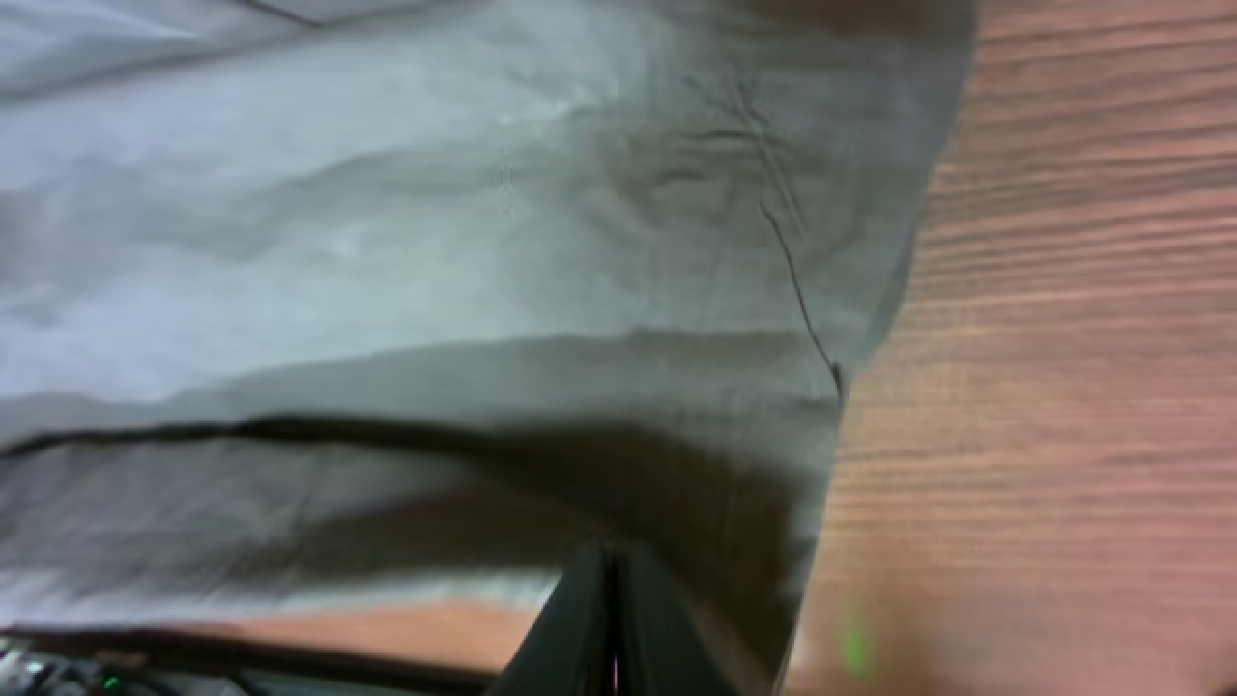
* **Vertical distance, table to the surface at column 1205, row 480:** 0 in
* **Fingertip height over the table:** 4 in
